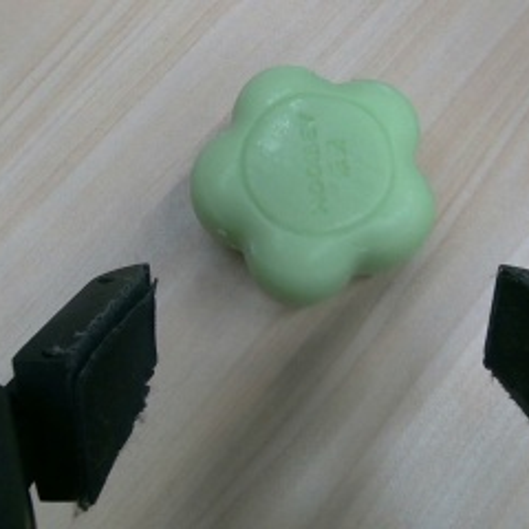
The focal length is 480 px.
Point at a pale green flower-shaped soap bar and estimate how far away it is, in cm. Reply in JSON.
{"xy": [314, 195], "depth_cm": 11.8}
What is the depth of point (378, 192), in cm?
11.8
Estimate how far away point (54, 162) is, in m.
0.159
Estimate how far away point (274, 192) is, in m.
0.118
